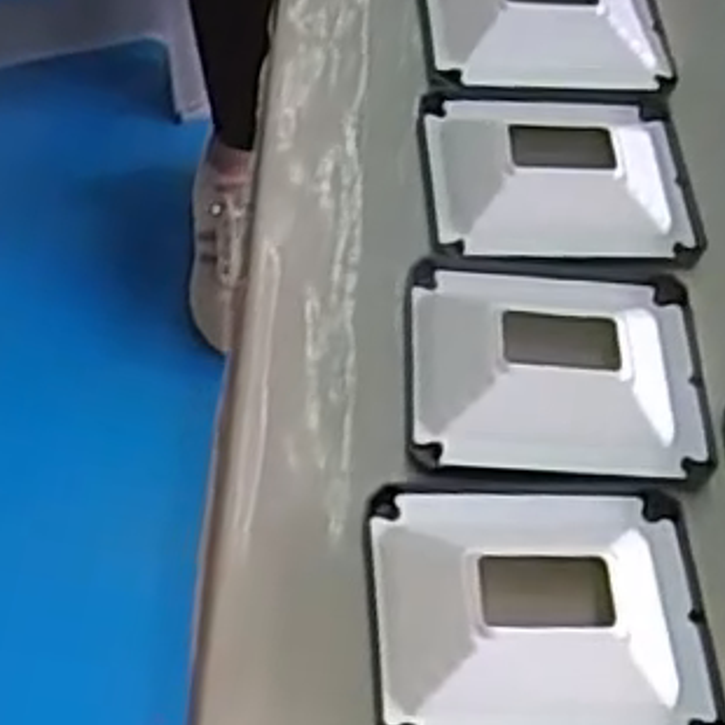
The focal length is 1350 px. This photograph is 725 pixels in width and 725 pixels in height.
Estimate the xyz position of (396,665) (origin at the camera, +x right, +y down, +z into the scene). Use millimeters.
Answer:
(8, 68, 311)

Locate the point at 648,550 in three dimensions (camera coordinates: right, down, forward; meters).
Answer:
(0.071, 0.046, 0.339)

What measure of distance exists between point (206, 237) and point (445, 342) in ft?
3.096

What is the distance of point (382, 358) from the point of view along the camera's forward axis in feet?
1.228

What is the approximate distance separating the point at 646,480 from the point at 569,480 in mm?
20

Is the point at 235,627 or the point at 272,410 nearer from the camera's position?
the point at 235,627

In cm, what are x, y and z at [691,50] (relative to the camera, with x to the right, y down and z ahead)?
(11.4, -10.9, 46.5)

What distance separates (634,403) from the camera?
1.172 feet

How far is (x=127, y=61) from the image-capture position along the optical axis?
141.1 cm

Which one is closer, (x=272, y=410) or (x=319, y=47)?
(x=272, y=410)

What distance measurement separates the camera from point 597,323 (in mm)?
367

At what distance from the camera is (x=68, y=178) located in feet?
4.668

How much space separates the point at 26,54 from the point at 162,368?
1.175 ft

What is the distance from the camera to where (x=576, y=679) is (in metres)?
0.310

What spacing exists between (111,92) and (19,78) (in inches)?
3.85

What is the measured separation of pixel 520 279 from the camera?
385 millimetres

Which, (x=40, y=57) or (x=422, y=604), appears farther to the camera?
(x=40, y=57)

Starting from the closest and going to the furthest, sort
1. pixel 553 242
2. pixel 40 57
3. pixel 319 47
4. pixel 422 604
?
pixel 422 604 < pixel 553 242 < pixel 319 47 < pixel 40 57

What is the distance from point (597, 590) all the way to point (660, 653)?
0.069ft

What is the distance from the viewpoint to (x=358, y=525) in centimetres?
33.8

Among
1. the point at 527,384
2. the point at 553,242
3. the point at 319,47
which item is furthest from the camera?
the point at 319,47

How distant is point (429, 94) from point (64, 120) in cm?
107.0

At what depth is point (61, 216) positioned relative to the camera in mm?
1432
